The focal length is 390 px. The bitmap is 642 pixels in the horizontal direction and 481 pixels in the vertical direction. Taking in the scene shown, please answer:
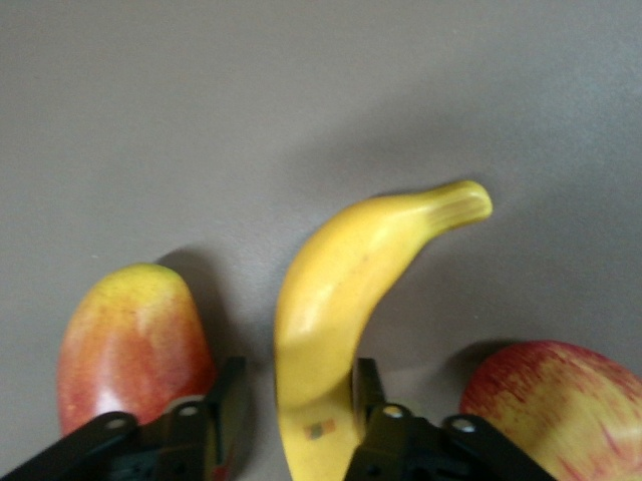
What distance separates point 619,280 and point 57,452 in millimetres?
202

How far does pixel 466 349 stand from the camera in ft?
0.561

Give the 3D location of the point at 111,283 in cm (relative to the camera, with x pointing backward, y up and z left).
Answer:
(-15.3, -1.5, 8.4)

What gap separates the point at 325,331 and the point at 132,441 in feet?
0.228

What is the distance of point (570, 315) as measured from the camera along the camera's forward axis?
0.536ft

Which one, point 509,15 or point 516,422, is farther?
point 509,15

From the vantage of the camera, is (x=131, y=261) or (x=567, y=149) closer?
(x=567, y=149)

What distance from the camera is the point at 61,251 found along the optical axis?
197 millimetres

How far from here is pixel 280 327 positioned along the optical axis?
0.152m

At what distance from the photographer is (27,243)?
0.200 metres

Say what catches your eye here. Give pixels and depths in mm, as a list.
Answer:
- oval red-yellow mango-like fruit (130, 346): 144 mm

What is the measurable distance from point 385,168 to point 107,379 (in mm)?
137

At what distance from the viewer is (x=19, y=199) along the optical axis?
0.652 ft

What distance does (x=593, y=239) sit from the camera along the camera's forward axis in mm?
160

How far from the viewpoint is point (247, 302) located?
0.184 metres

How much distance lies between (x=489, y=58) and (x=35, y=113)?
216 millimetres

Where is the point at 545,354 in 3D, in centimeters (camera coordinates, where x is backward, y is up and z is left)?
(-13.8, -3.9, -7.9)

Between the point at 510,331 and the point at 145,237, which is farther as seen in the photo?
the point at 145,237
